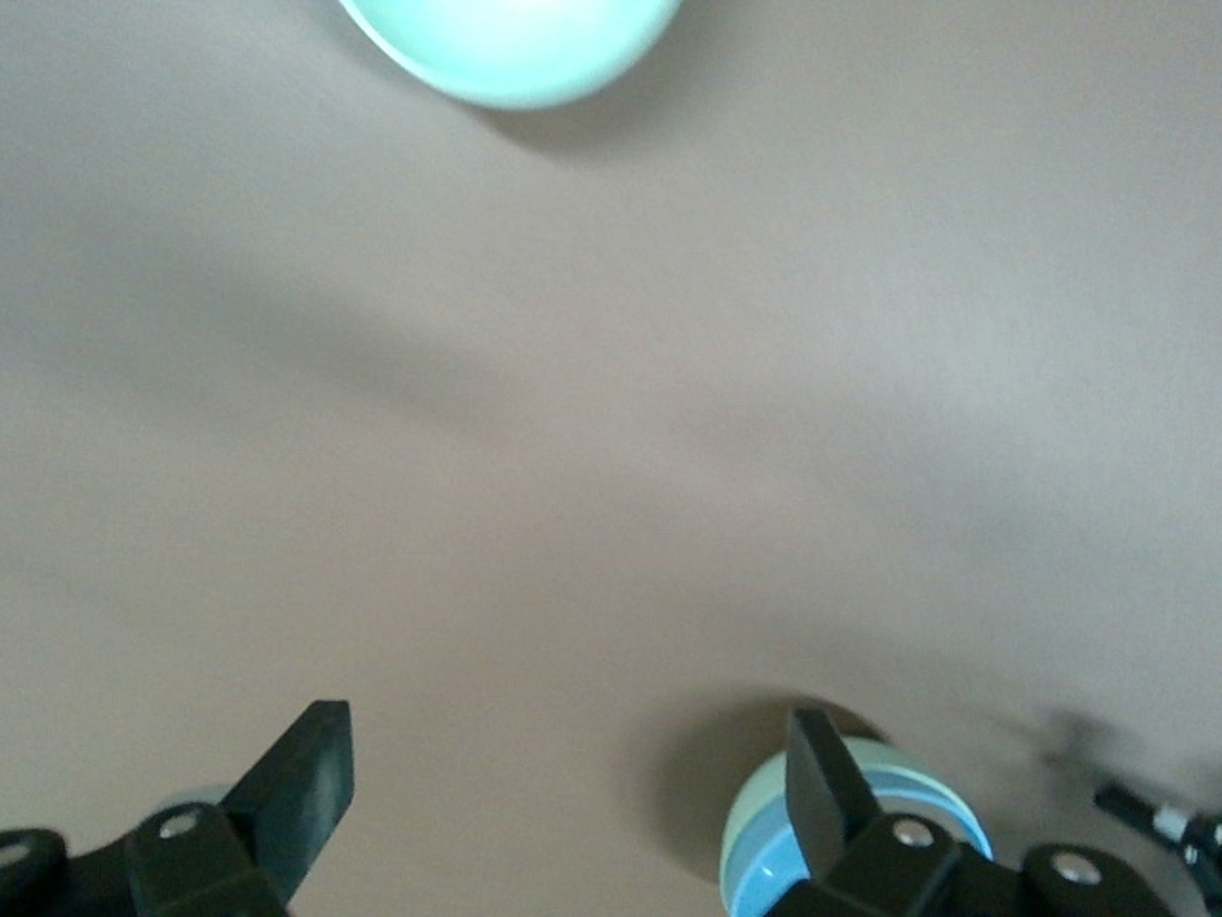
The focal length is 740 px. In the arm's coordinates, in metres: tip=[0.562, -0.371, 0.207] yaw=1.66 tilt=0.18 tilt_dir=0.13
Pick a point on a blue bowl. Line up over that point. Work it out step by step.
Blue bowl: pixel (485, 52)
Spot straight below the gripper: (591, 479)
Error right in the image ≈ -0.036 m
Error up in the image ≈ 0.184 m
Image right, in the arm's axes = (cos(yaw), sin(yaw)) = (cos(1.66), sin(1.66)) = (-0.089, 0.996)
Image up, in the arm's axes = (-sin(yaw), cos(yaw)) = (-0.996, -0.089)
Move = error right × image right + error up × image up = -0.036 × (-0.089, 0.996) + 0.184 × (-0.996, -0.089) = (-0.180, -0.052) m
Target = tip + move = (0.562, -0.371) + (-0.180, -0.052) = (0.382, -0.423) m
Length of the move = √((-0.180)² + (-0.052)²) = 0.187 m
Lined up before moving (within 0.02 m)? 0.187 ≥ 0.02, so no
